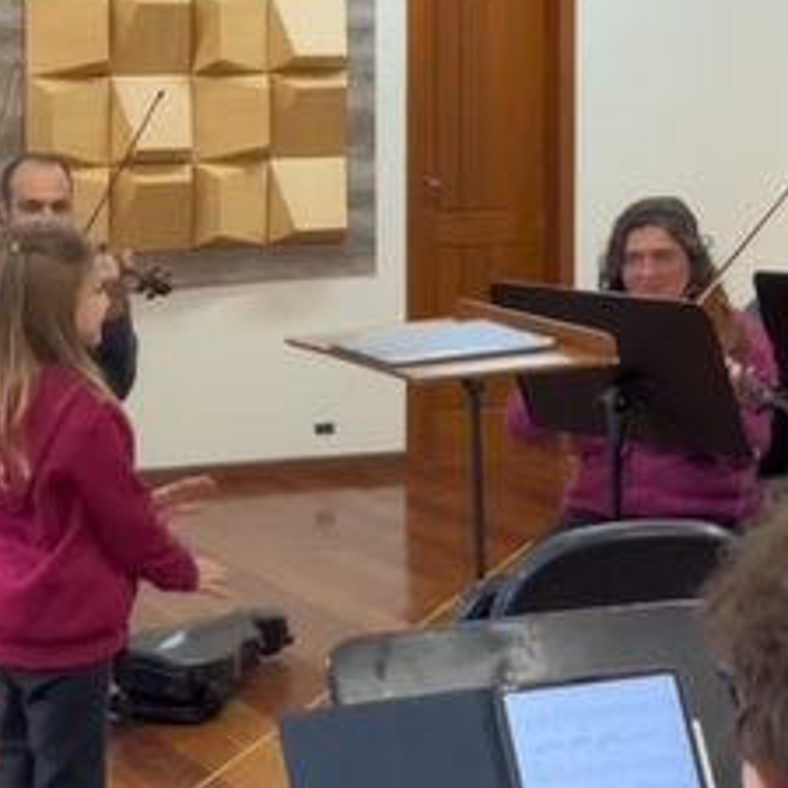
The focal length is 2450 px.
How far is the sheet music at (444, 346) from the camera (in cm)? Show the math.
Endpoints: (341, 352), (533, 332)
True size ≈ 32.9 cm
Size in pixels = √((533 - 341)² + (352 - 332)²) = 193 px
Distance from the camera = focal length × true size / size in pixels = 2450 × 32.9 / 193 = 417.6 cm
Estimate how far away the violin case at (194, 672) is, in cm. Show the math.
Endpoints: (115, 678), (292, 640)
True size ≈ 38.6 cm
Size in pixels = √((292 - 115)² + (678 - 640)²) = 181 px
Distance from the camera = focal length × true size / size in pixels = 2450 × 38.6 / 181 = 522.5 cm
